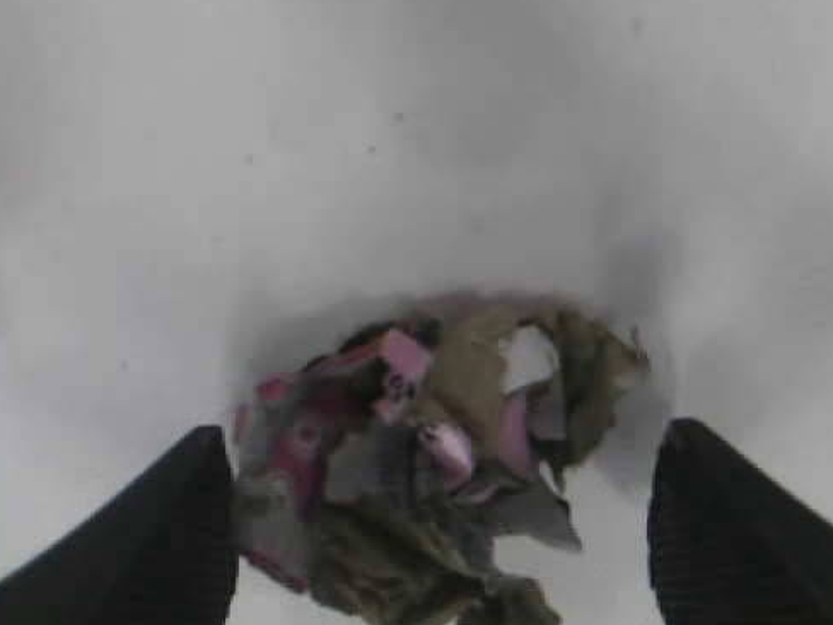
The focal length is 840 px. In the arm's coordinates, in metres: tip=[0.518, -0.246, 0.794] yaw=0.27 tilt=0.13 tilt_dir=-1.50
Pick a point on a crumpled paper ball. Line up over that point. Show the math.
Crumpled paper ball: at (427, 475)
Going straight down, the gripper lands at: (438, 447)
Error right in the image ~ -0.001 m
Error up in the image ~ 0.008 m (as if seen from straight overhead; perspective puts the point's pixel below the landing spot)
Image right, in the arm's axes = (cos(yaw), sin(yaw)) = (cos(0.27), sin(0.27)) = (0.964, 0.267)
Image up, in the arm's axes = (-sin(yaw), cos(yaw)) = (-0.267, 0.964)
Move = error right * image right + error up * image up = -0.001 * (0.964, 0.267) + 0.008 * (-0.267, 0.964) = (-0.003, 0.007) m
Target = tip + move = (0.518, -0.246) + (-0.003, 0.007) = (0.515, -0.239) m
Length of the move = sqrt((-0.003)**2 + 0.007**2) = 0.008 m
Already lined up (within 0.02 m)? 0.008 < 0.02, so yes
